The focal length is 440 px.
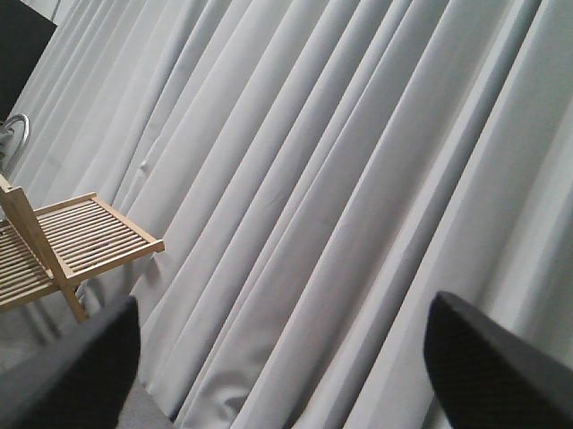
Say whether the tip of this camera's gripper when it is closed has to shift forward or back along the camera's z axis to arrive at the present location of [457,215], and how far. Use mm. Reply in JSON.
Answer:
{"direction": "forward", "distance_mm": 507}

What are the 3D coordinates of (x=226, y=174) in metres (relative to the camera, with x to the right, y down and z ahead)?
(-0.146, -0.070, 1.002)

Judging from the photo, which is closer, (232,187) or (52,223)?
(232,187)

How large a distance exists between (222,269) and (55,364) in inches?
32.07

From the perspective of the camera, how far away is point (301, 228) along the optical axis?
80.3cm

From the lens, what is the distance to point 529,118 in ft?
2.09

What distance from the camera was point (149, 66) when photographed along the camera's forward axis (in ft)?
4.60

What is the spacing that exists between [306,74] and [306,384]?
23.82 inches

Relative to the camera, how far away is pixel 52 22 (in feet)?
7.45

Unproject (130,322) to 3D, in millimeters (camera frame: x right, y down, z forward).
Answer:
(-39, 28, 107)

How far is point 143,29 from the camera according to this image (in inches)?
60.64

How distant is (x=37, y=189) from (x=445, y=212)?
1.50m

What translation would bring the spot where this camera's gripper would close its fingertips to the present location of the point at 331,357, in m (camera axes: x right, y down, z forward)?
(0.069, 0.221, 0.615)

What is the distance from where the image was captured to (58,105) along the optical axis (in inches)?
69.36

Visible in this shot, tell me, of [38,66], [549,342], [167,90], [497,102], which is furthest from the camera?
[38,66]

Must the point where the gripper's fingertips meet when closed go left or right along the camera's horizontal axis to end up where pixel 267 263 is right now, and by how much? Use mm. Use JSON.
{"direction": "left", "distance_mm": 43}

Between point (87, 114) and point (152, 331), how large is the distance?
3.241 feet

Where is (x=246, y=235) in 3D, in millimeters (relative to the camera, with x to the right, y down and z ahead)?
(-87, 61, 884)

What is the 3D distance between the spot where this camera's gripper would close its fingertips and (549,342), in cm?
55.1

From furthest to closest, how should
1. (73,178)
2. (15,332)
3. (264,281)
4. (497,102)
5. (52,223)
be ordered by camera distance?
(73,178) > (52,223) > (15,332) > (264,281) > (497,102)

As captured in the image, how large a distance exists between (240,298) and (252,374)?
0.451 ft

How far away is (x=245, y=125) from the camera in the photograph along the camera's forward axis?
1005 millimetres

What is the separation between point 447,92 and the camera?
0.73m

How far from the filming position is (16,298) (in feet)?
2.61

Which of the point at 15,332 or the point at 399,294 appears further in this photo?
the point at 15,332

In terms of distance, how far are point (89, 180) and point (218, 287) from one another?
74.5 centimetres

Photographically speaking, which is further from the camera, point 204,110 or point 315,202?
point 204,110
